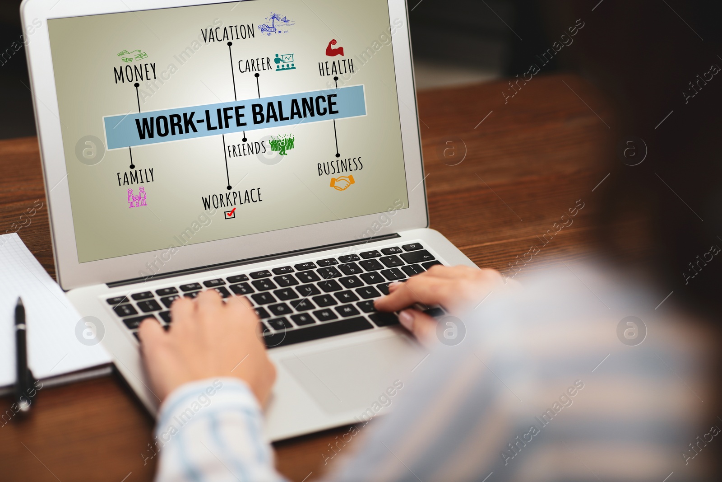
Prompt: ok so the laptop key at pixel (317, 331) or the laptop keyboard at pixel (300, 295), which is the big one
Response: The laptop keyboard.

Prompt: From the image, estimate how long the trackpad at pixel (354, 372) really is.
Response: 97 millimetres.

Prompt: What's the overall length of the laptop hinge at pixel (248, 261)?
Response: 272 millimetres.

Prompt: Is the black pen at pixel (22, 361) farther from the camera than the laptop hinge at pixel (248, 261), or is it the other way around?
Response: The laptop hinge.

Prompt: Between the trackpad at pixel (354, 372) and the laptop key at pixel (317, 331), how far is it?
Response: 60 millimetres.

